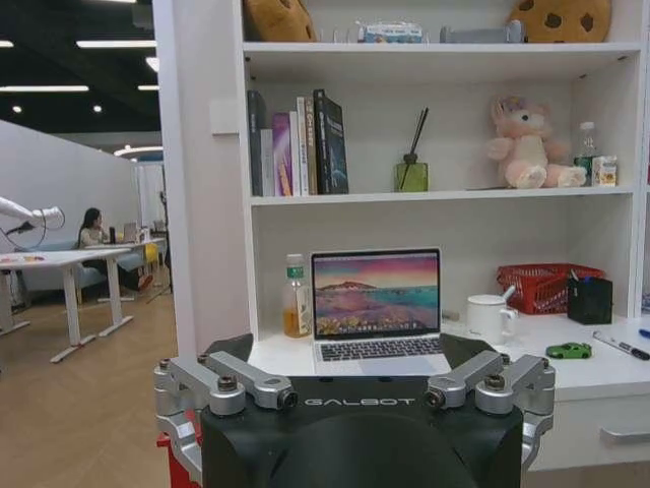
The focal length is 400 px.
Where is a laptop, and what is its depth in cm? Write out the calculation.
Position in the image: (376, 299)
Opposite edges: (314, 315), (440, 311)
Size in the image = √((440 - 314)² + (315 - 311)²) = 126 px
True size ≈ 29.4 cm
Distance from the camera = focal length · true size / size in the image = 400 · 29.4 / 126 = 93.3 cm
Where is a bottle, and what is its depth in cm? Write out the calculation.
Position in the image: (297, 310)
Opposite edges: (295, 254), (298, 336)
Size in the image = √((298 - 295)² + (336 - 254)²) = 82 px
True size ≈ 20.1 cm
Distance from the camera = focal length · true size / size in the image = 400 · 20.1 / 82 = 98.0 cm
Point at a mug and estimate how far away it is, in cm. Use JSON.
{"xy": [491, 319], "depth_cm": 87.5}
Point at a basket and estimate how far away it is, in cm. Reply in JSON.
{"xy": [540, 284], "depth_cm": 107.0}
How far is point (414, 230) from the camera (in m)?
1.208
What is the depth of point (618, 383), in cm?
68.0
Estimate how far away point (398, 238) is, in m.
1.207
